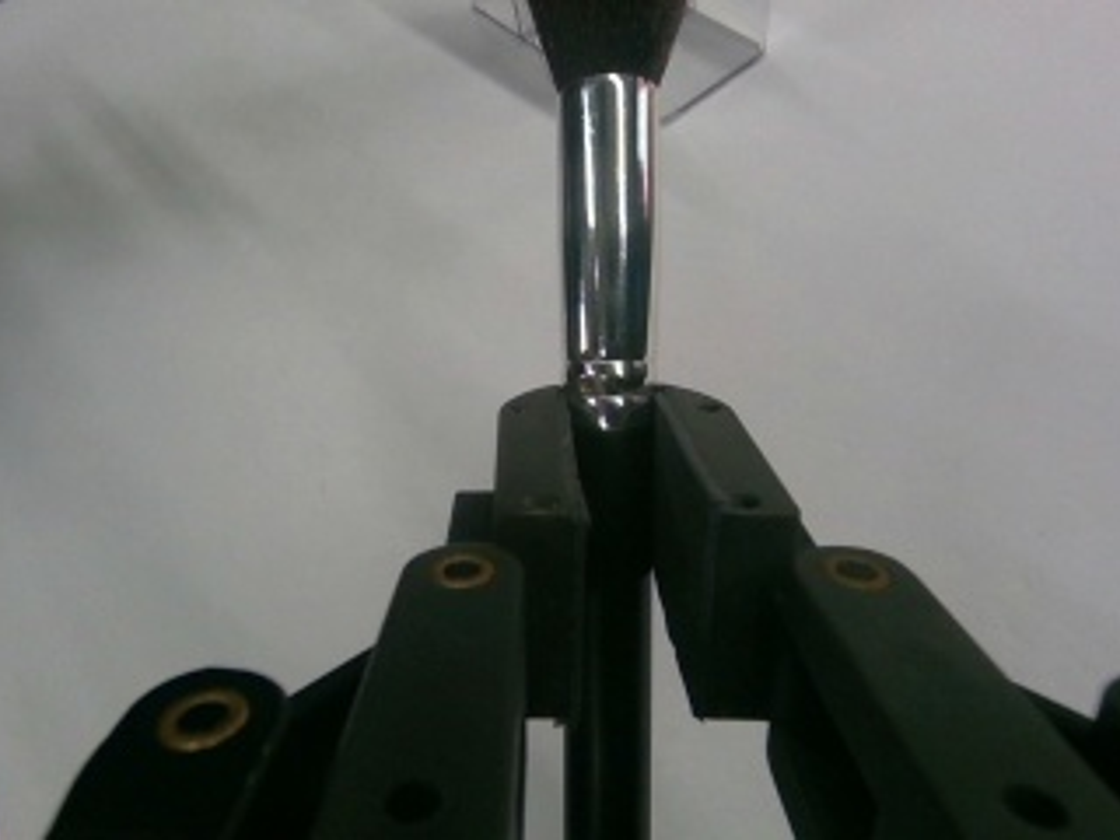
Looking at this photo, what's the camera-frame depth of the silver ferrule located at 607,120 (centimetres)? 8.5
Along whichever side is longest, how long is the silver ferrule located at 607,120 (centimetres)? 4.0
